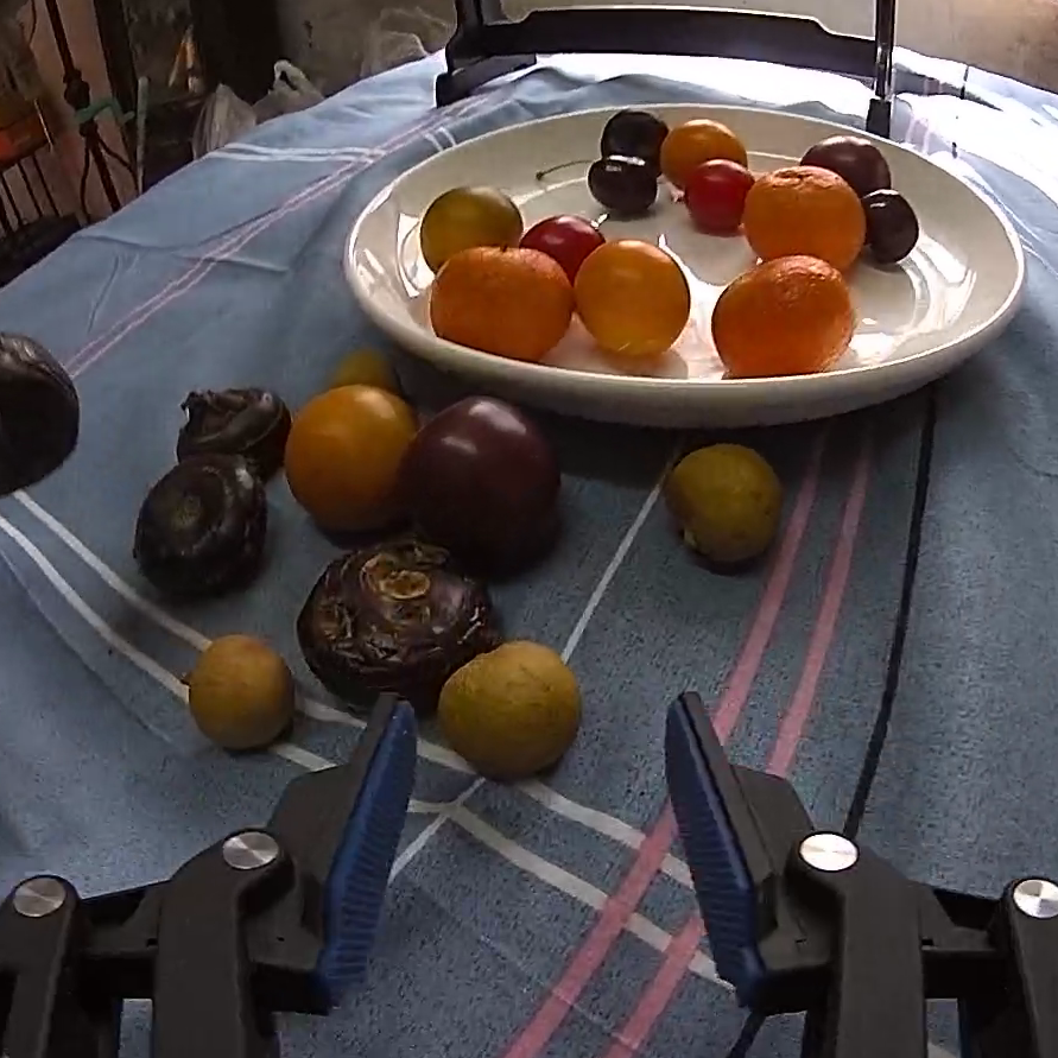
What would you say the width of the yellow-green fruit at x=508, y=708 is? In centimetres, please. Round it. I'd say 3 centimetres.
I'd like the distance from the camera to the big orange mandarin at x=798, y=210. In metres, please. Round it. Estimated at 0.23 metres.
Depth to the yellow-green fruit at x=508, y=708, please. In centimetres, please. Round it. The depth is 13 centimetres.
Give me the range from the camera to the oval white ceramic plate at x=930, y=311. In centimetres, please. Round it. 22 centimetres.
